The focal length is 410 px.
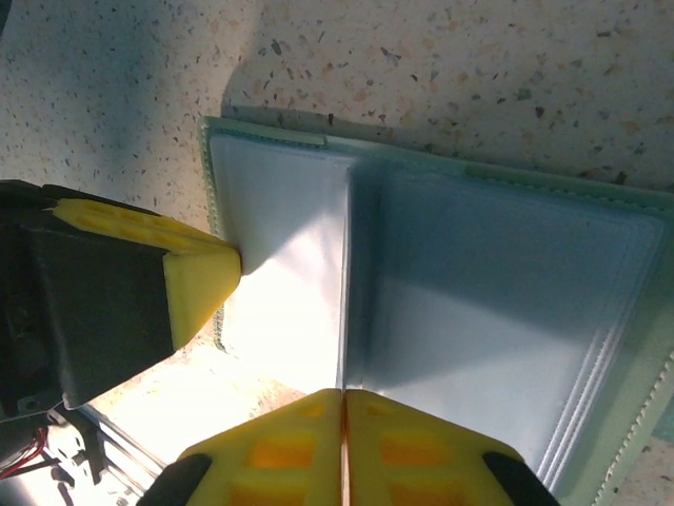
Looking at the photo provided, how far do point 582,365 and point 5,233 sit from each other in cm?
15.3

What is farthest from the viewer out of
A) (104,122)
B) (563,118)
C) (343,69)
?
(104,122)

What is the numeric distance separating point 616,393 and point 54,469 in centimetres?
49.8

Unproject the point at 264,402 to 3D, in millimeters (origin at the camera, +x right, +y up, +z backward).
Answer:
(-35, -68, -194)

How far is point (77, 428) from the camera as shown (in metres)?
0.325

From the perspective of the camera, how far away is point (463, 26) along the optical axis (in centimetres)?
10.1

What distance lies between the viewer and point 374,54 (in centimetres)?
11.5

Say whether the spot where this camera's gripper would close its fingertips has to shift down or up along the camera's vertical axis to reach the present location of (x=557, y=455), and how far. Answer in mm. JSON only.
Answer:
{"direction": "down", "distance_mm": 22}

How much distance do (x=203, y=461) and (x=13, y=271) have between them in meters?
0.087

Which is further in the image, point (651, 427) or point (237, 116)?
point (237, 116)

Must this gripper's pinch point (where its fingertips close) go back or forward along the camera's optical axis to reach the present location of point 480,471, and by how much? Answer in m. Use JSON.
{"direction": "back", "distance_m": 0.035}

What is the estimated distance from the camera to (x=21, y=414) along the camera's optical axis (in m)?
0.125

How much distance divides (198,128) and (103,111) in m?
0.064

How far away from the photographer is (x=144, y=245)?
0.124m

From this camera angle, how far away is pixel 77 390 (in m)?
0.124

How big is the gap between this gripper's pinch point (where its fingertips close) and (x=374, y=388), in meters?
0.055

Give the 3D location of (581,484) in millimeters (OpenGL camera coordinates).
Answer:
(69, -64, -115)

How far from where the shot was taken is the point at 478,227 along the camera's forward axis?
108 mm

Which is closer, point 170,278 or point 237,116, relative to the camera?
point 170,278

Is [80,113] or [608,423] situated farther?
[80,113]

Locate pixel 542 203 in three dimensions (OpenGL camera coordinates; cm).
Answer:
(4.9, 1.3, -9.8)

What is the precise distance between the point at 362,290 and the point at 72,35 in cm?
17.6

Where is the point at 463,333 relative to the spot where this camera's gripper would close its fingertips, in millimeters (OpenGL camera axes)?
(35, 12, -26)

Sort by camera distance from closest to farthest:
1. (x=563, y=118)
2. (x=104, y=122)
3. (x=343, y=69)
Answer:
(x=563, y=118), (x=343, y=69), (x=104, y=122)

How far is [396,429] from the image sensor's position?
0.071 m

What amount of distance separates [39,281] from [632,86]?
0.153 metres

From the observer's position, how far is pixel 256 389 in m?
0.194
